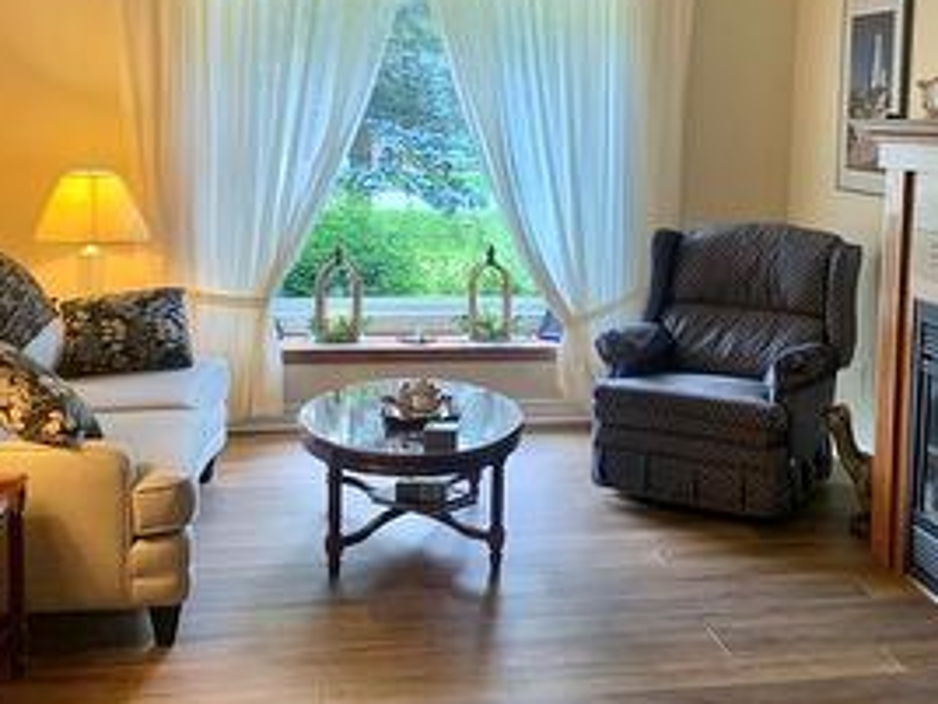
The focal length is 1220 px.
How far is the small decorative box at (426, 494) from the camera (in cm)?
405.5
